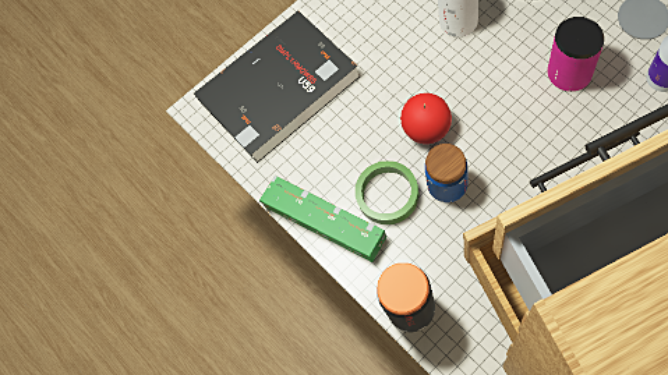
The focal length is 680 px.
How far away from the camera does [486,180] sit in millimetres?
1036

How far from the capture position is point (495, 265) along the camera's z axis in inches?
33.85

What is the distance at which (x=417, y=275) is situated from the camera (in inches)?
33.63

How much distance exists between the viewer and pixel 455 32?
3.665ft

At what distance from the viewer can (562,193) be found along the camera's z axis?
0.530 meters

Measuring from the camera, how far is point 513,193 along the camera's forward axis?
40.19 inches

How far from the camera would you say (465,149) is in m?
1.060

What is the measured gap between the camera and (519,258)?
21.27 inches
